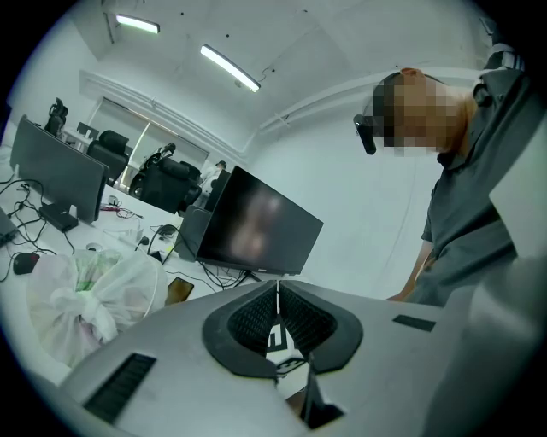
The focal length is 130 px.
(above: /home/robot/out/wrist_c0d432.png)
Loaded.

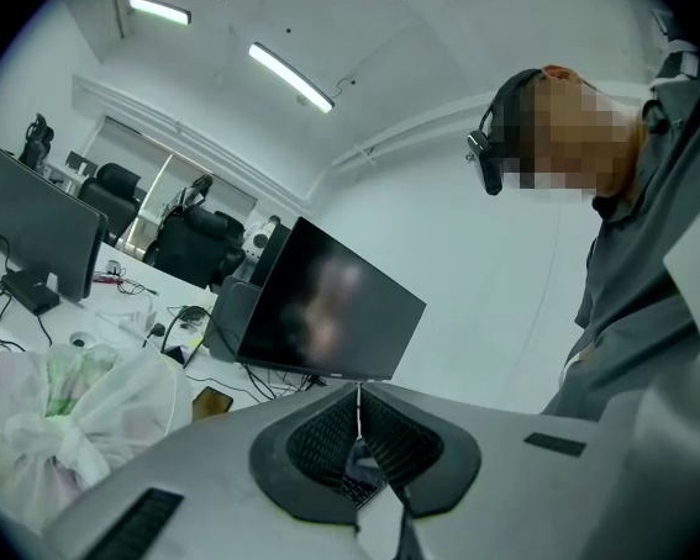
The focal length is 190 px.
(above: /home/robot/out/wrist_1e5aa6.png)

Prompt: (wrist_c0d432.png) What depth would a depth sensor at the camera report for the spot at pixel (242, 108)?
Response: Approximately 245.6 cm.

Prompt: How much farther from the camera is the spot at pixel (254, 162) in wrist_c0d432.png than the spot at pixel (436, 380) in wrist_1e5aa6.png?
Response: 214.2 cm.

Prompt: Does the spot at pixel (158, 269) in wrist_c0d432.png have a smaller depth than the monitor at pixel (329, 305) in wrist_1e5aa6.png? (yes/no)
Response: Yes.

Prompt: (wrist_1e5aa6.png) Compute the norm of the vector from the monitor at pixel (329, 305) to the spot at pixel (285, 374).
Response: Approximately 32.5 cm.

